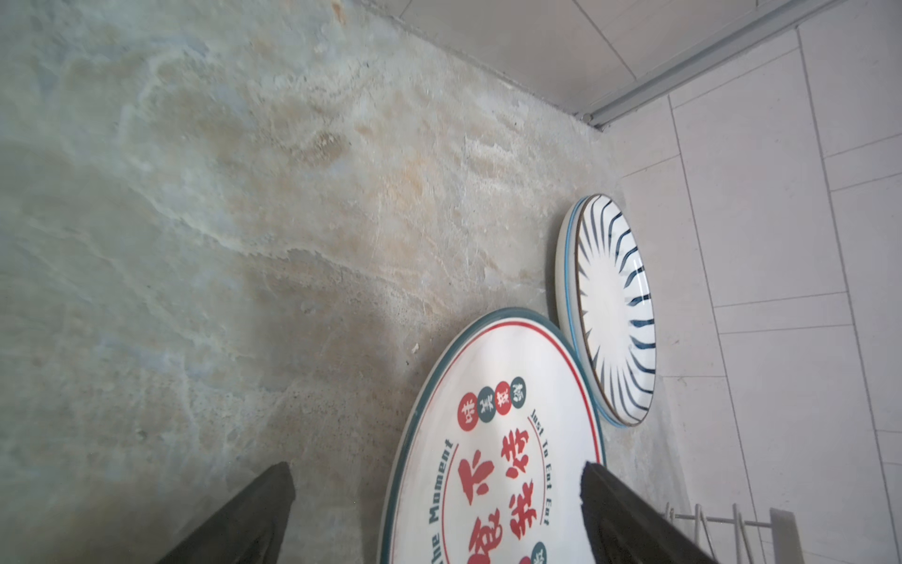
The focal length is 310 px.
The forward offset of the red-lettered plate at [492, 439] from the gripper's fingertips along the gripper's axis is 6.5 cm.
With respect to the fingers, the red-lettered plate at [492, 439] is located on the right.
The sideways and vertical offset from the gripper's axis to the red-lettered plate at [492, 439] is 3.4 cm to the right and 5.8 cm down.
